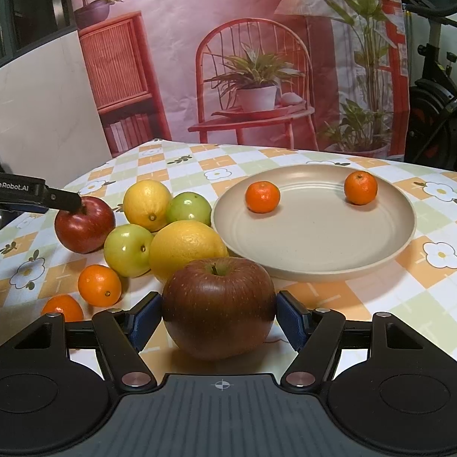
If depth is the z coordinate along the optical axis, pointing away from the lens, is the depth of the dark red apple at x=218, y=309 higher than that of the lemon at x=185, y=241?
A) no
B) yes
A) no
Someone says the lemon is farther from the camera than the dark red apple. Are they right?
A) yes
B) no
A) yes
